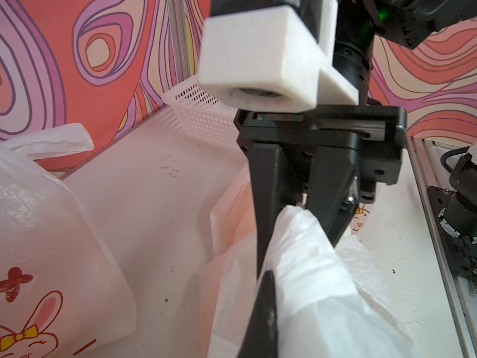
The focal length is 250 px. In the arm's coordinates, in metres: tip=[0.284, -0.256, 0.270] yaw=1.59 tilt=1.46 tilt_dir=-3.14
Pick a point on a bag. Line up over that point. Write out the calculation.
Bag: pixel (28, 295)
Going straight down, the gripper lands: below the image
Offset right in the image ≈ -0.222 m
Offset up in the image ≈ 0.071 m
Image right, in the arm's axes = (cos(yaw), sin(yaw)) = (cos(1.59), sin(1.59)) = (-0.019, 1.000)
Image up, in the arm's axes = (-sin(yaw), cos(yaw)) = (-1.000, -0.019)
Move = offset right × image right + offset up × image up = -0.222 × (-0.019, 1.000) + 0.071 × (-1.000, -0.019) = (-0.067, -0.223) m
New position = tip + move = (0.284, -0.256) + (-0.067, -0.223) = (0.217, -0.479) m
Distance to move = √((-0.067)² + (-0.223)²) = 0.233 m
Already lined up (within 0.02 m)? 0.233 ≥ 0.02, so no
